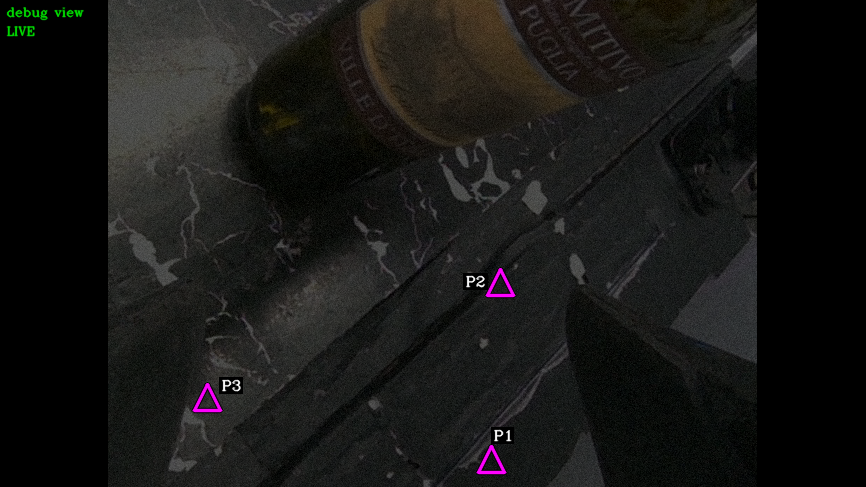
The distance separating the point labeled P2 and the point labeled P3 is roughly 18.2 cm.
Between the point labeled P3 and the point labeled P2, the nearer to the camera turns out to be the point labeled P3.
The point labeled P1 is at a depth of 35.4 cm.
